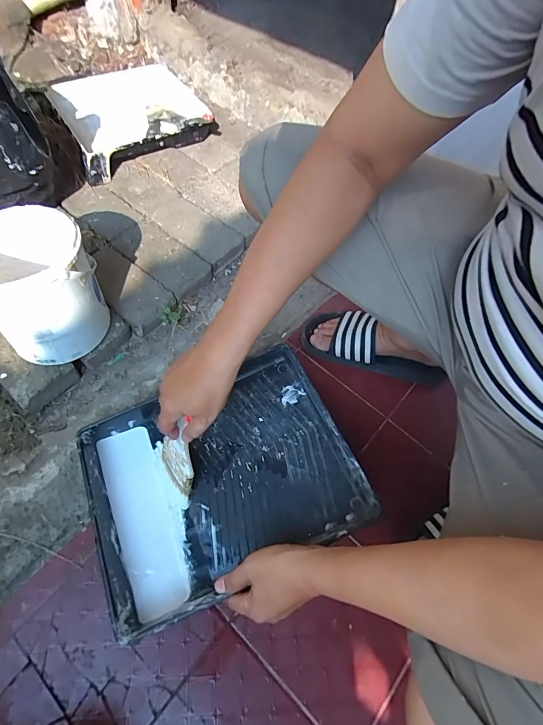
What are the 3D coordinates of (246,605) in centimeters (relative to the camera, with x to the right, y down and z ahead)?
(-3.2, 26.3, 41.9)

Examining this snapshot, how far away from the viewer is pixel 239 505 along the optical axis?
0.533 meters

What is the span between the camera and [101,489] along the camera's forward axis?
52.7 centimetres

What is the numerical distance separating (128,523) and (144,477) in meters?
0.066

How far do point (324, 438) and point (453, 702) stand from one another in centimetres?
29.8

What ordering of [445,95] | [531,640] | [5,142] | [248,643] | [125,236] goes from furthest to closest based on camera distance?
[125,236], [5,142], [248,643], [445,95], [531,640]

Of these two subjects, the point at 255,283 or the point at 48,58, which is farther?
the point at 48,58

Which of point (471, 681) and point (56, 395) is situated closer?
point (471, 681)

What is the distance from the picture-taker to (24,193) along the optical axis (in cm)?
69.8

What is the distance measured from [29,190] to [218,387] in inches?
25.22

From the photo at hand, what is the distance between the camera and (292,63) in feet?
3.472

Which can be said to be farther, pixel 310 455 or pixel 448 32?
pixel 310 455

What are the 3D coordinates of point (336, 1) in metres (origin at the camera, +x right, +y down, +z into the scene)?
(0.215, -1.271, 1.315)

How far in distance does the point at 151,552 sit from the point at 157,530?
29 mm

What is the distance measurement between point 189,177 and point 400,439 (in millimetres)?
764

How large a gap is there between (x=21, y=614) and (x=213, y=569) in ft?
0.883

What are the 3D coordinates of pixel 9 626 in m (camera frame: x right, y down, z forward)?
(-0.353, 0.351, 0.477)

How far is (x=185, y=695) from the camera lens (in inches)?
18.82

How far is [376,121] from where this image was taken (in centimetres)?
32.9

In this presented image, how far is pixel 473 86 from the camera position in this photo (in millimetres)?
272

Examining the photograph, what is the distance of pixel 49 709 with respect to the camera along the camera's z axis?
450 mm

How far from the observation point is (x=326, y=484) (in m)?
0.530

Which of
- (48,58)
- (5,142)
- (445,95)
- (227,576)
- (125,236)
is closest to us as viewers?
(445,95)
